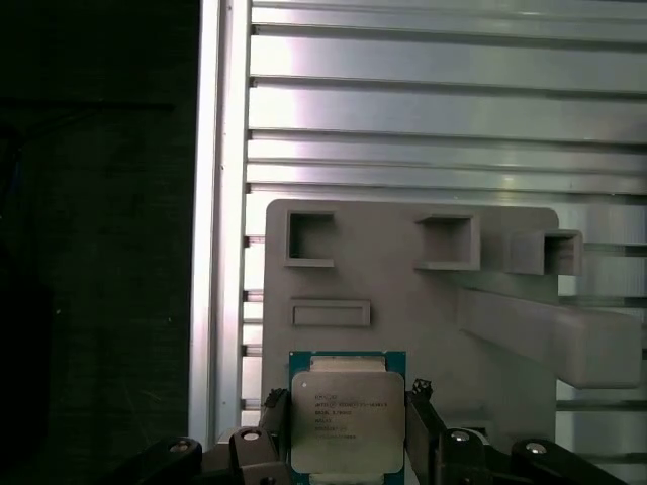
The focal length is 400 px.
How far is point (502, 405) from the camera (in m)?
0.294
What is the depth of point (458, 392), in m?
0.293
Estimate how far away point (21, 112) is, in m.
1.104
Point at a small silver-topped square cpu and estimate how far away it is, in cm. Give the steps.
Pixel: (347, 406)
Edge pixels: (292, 416), (404, 416)
Size in pixels = 404 - 292 = 112 px
Real size ≈ 4.2 cm
Depth = focal length * real size / size in pixels = 400 * 4.2 / 112 = 15.0 cm
